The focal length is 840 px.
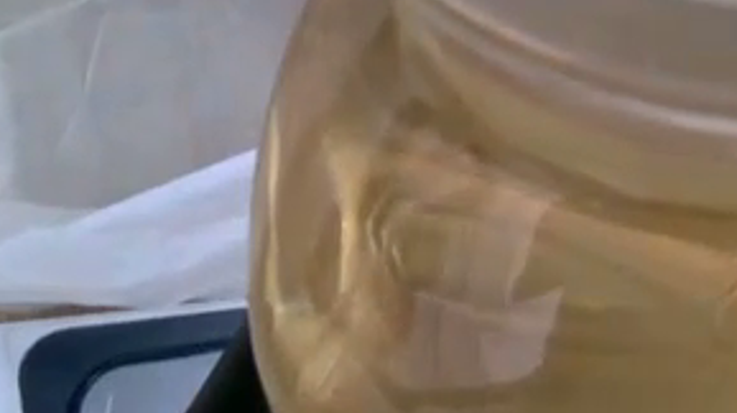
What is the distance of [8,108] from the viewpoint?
0.287 meters

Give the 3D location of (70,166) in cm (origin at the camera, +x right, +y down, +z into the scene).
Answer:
(-9.4, -1.2, 28.9)

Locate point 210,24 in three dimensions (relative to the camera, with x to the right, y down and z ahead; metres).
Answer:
(-0.060, -0.072, 0.345)

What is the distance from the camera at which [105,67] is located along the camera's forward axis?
0.314 meters

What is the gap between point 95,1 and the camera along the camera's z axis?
32.2cm

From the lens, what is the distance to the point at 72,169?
0.950 ft

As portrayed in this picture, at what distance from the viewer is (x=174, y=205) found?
0.653ft

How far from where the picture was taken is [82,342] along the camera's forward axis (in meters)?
0.205

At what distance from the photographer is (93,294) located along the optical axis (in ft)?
0.643

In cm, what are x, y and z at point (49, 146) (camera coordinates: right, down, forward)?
(-10.0, -1.9, 28.9)

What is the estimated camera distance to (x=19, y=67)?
296 millimetres

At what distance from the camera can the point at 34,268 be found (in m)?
0.188
